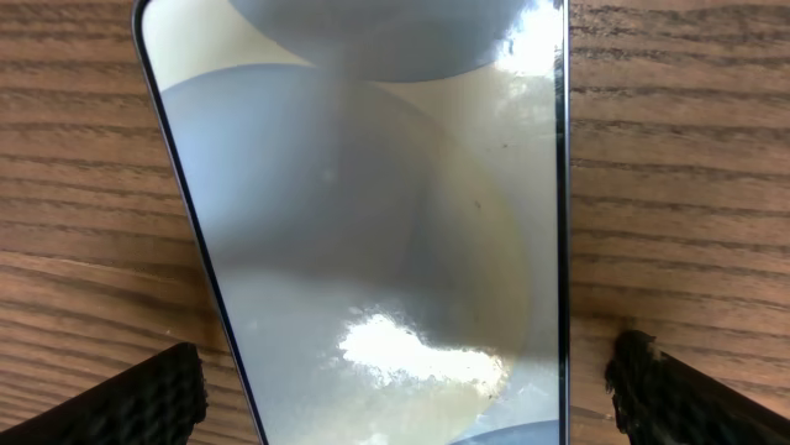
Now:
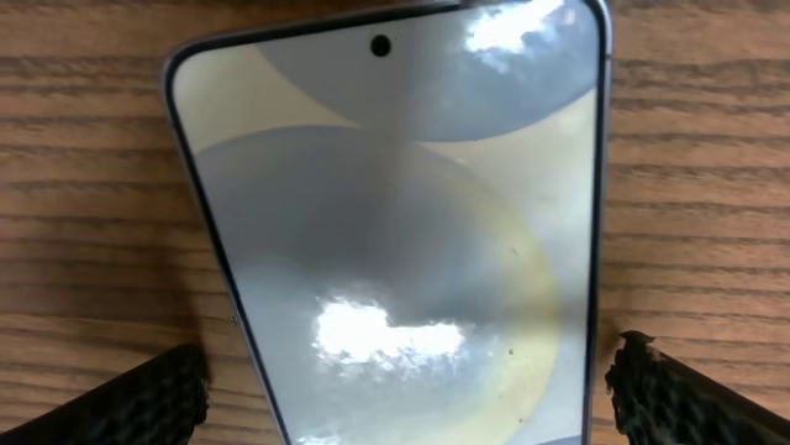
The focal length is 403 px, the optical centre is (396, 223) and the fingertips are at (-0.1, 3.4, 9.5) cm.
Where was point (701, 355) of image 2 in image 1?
[701, 344]
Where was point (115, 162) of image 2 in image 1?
[98, 106]
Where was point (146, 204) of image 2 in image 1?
[125, 148]
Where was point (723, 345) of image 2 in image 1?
[727, 334]
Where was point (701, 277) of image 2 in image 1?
[695, 252]
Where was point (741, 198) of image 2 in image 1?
[736, 162]
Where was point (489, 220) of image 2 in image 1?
[450, 171]
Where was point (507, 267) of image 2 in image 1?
[470, 223]
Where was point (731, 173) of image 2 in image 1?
[723, 133]
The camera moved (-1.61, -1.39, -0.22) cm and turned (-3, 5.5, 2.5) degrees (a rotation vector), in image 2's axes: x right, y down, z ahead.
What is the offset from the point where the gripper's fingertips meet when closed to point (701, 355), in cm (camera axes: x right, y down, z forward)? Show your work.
In image 1: (701, 344)
Lens distortion: small
With the camera's turn undone = (701, 344) rotated by (3, -5.5, -2.5) degrees = (645, 303)
Disparity in x = 645 - 701 = -56 px
Pixels from centre = 645 - 396 = 249 px
Depth = (focal length * move right - pixels from centre * move ahead) / disparity = (403 * (-1.61) - 249 * (-0.22)) / (-56) = (-648.83 - (-54.78)) / (-56) = -594.05 / (-56) = 10.6 cm
Right of the camera ~ 8.2 cm
Down from the camera ~ 3.5 cm
From the fingertips = (right, down, depth) - fingertips = (8.2, 3.5, 10.6) - (-0.1, 3.4, 9.5) = (8.3, 0.1, 1.1) cm
Between the fingers? no
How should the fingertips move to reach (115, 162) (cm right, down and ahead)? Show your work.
In image 1: (98, 106)
Lens distortion: small
With the camera's turn undone = (98, 106) rotated by (3, -5.5, -2.5) degrees = (21, 87)
Disparity in x = 21 - 115 = -94 px
Pixels from centre = 21 - 396 = -375 px
Depth = (focal length * move right - pixels from centre * move ahead) / disparity = (403 * (-1.61) - (-375) * (-0.22)) / (-94) = (-648.83 - 82.5) / (-94) = -731.33 / (-94) = 7.8 cm
Right of the camera = (x - centre x) * depth / focal length = (115 - 396) * 7.8 / 403 = -5.4 cm
Down from the camera = (y - centre y) * depth / focal length = (162 - 223) * 7.8 / 403 = -1.2 cm
From the fingertips = (right, down, depth) - fingertips = (-5.4, -1.2, 7.8) - (-0.1, 3.4, 9.5) = (-5.3, -4.6, -1.7) cm
Between the fingers? no
